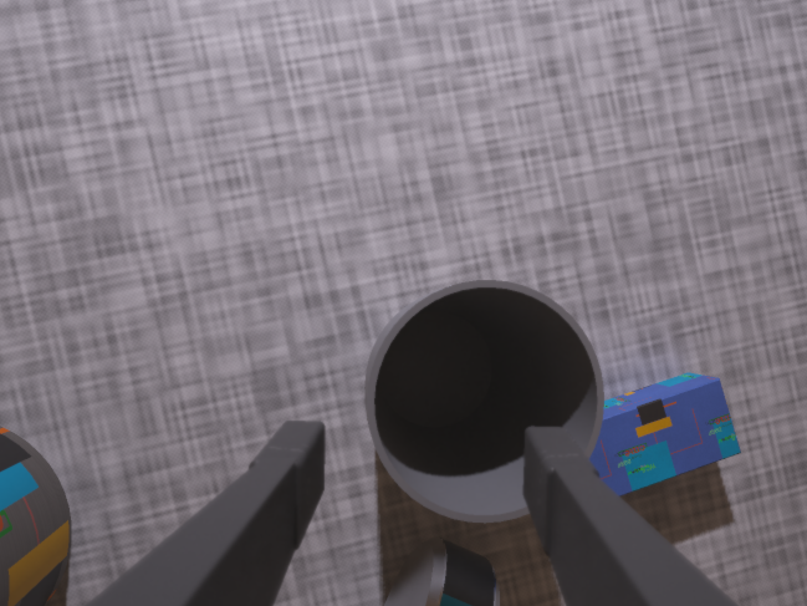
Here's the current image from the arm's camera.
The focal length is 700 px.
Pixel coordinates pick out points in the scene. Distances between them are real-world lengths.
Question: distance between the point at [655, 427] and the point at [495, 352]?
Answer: 4 inches

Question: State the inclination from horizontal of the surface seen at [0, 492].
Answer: 90 deg

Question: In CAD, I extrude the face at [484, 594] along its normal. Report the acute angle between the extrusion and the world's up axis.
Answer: 54 deg

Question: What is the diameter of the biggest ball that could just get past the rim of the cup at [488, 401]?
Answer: 3 inches

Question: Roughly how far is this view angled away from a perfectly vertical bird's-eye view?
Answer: 6 deg

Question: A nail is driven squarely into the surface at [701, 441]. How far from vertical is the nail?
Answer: 0 deg

